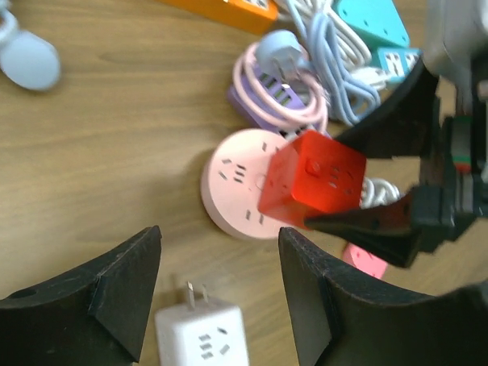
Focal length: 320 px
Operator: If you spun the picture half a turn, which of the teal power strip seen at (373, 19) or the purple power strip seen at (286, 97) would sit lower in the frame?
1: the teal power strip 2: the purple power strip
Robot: 1
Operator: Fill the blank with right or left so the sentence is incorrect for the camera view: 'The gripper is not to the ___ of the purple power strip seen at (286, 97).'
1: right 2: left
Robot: 2
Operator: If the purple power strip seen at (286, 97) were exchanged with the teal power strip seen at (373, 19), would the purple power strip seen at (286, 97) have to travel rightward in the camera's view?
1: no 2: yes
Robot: 2
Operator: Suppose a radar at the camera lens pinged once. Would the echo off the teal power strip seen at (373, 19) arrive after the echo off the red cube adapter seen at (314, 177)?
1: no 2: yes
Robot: 2
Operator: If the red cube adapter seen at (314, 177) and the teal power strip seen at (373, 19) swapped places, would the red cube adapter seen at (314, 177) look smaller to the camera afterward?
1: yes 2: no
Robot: 1
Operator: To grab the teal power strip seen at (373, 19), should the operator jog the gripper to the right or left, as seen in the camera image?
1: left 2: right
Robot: 2
